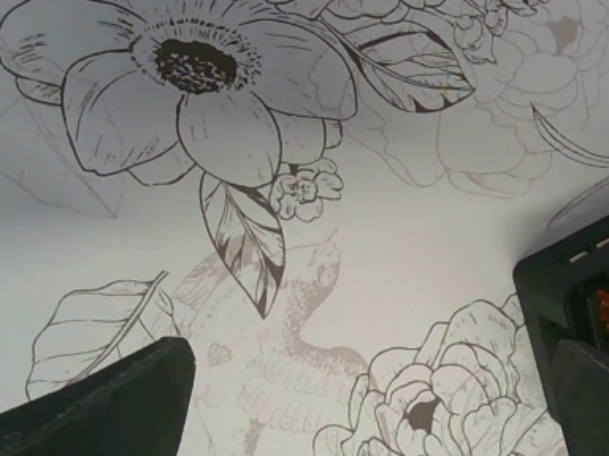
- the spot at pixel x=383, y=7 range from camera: 0.200m
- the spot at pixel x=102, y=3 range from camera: 0.181m
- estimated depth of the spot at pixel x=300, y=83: 0.199m
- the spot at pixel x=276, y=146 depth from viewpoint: 0.202m
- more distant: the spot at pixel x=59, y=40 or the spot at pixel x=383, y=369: The spot at pixel x=383, y=369
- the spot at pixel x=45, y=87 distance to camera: 0.182m
